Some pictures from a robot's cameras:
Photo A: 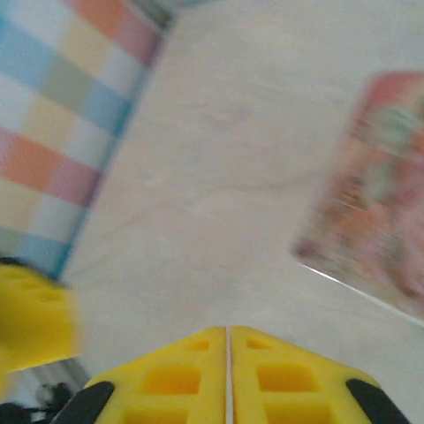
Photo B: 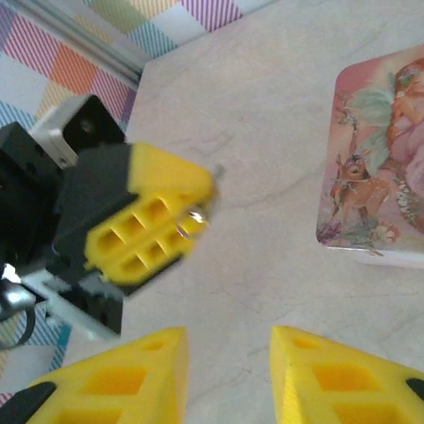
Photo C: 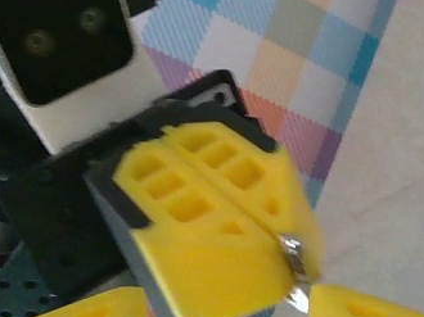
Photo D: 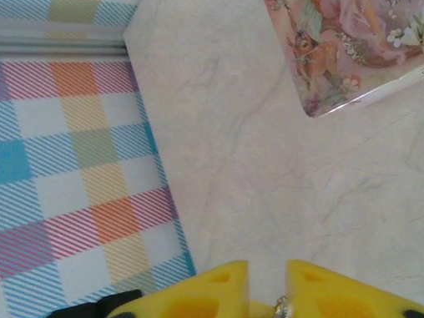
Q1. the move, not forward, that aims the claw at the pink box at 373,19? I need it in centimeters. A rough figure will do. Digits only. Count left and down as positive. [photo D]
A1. -9, -5

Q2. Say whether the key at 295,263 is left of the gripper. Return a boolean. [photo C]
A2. False

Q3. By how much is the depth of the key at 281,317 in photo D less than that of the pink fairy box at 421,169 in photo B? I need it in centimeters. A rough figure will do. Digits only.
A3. 16

